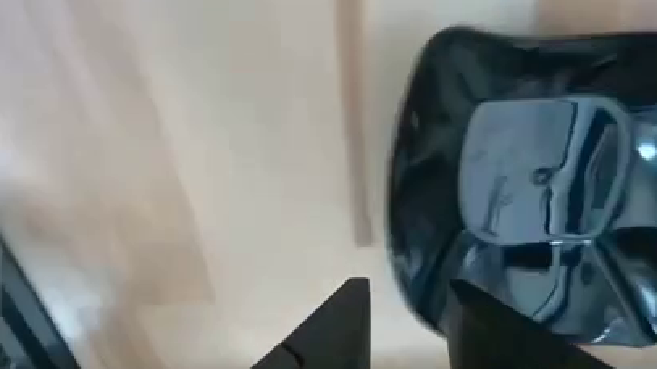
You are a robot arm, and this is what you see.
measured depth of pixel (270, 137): 13 cm
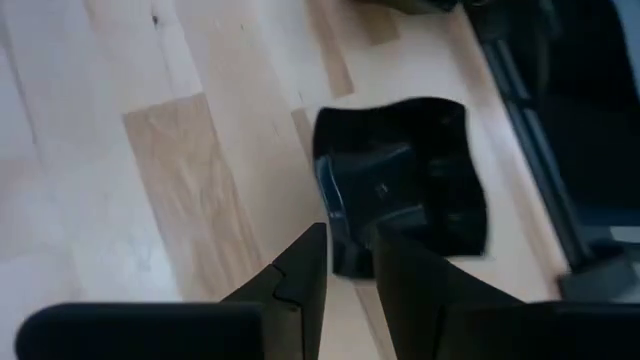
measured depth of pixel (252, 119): 19 cm
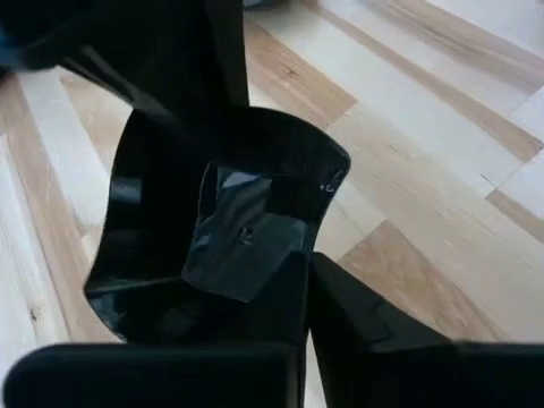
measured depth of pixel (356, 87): 25 cm
